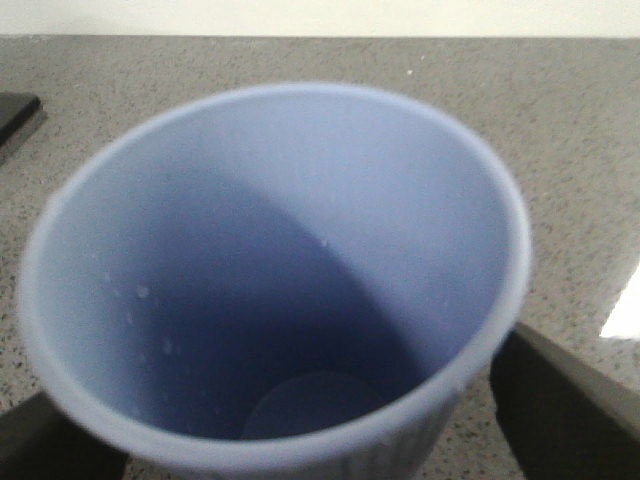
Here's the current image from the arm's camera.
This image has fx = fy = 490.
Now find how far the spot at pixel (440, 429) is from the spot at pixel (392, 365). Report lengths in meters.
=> About 0.055 m
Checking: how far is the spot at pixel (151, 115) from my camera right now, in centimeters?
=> About 31.1 cm
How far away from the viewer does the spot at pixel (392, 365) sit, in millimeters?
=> About 142 mm
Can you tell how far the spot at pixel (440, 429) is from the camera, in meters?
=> About 0.087 m
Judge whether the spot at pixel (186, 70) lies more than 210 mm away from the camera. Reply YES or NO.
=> YES
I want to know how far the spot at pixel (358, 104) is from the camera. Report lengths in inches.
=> About 4.1 in
